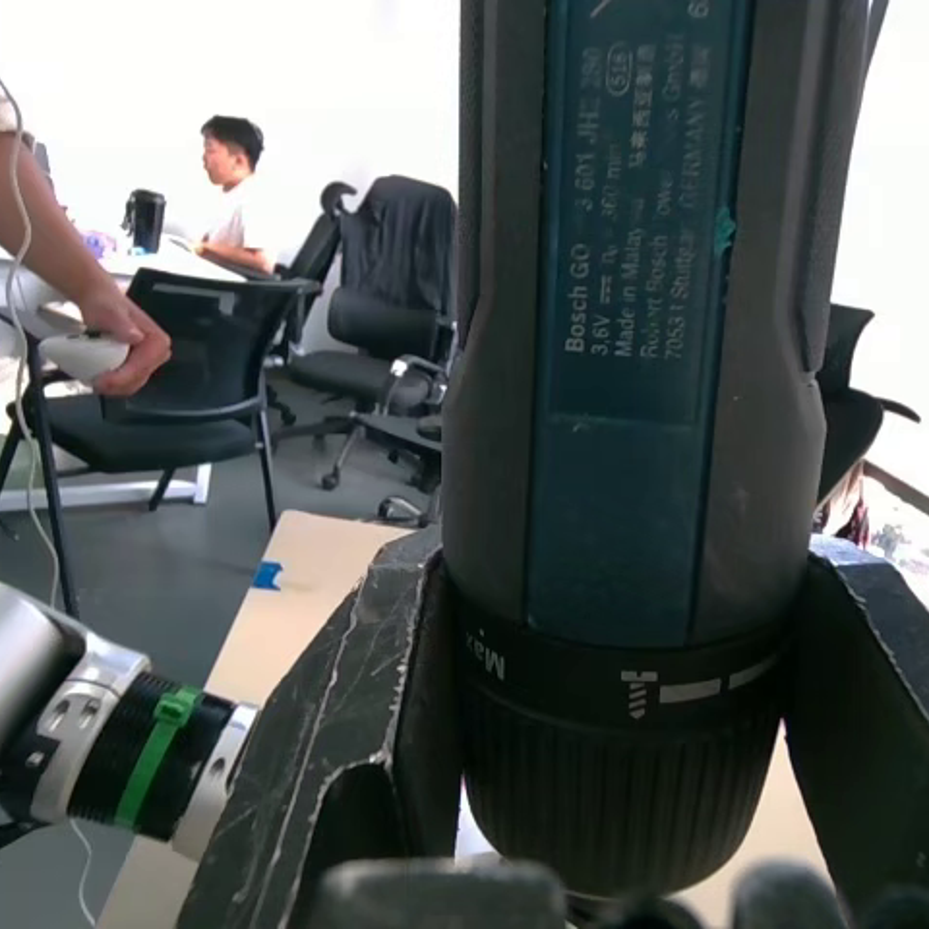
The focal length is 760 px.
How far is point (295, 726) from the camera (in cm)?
6.1
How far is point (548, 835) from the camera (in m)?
0.081
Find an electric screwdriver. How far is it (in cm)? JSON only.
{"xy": [633, 424], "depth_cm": 6.4}
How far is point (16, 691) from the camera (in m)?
0.266
